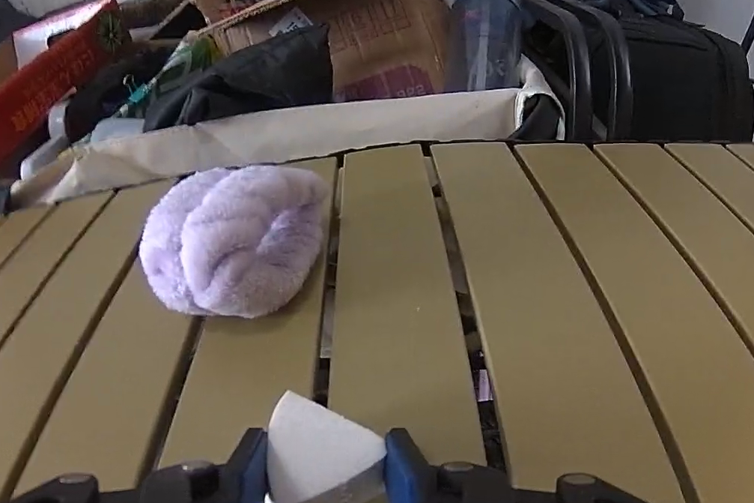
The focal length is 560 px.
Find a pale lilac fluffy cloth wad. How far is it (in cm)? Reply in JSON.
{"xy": [232, 241], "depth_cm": 20.9}
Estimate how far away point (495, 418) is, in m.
0.190
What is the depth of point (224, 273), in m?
0.210
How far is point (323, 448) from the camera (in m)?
0.137
